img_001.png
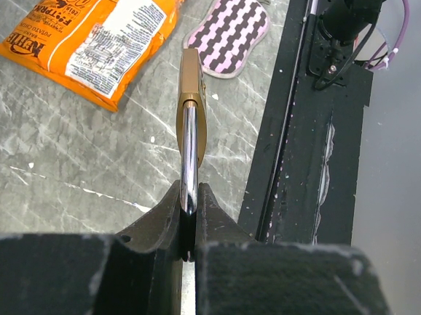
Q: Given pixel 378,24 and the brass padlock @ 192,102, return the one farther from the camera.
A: pixel 378,24
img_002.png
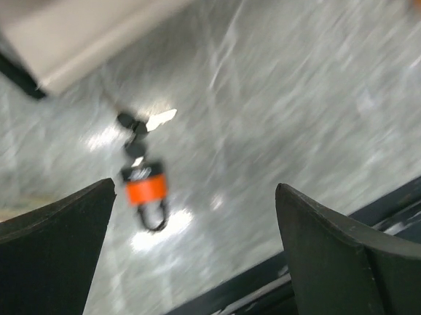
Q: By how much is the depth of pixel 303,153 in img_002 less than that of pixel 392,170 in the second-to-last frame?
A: 3.1 inches
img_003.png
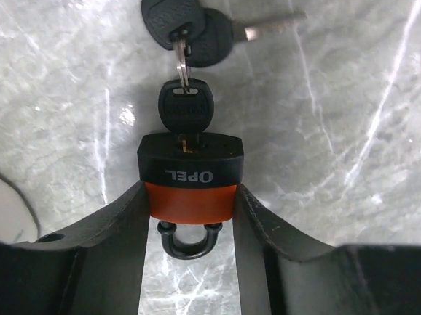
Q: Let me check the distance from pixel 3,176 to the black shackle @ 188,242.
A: 4.2 inches
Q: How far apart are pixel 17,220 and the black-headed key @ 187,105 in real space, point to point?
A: 4.3 inches
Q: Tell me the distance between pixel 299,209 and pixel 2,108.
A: 6.3 inches
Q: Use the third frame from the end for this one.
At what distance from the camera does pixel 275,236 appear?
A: 14.4 inches
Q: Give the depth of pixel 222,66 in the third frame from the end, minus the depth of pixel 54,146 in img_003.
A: 9.9 inches
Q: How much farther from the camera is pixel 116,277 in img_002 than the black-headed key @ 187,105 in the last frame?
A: 8.8 inches
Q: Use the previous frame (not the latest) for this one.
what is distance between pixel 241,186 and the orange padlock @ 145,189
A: 4.5 inches
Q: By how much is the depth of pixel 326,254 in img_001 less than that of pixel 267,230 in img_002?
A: 12.5 inches
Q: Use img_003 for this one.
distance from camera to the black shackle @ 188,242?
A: 6.9 inches
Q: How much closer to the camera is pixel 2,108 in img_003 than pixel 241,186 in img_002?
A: 8.5 inches
